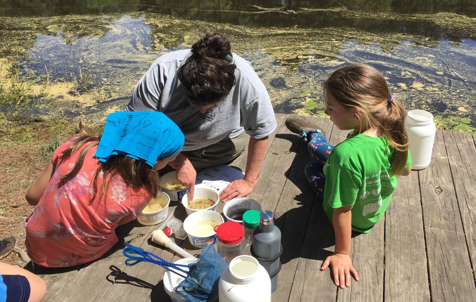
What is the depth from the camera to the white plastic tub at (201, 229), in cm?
178.5
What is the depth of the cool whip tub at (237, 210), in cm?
190.9
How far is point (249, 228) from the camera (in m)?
1.567
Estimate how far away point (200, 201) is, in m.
2.031
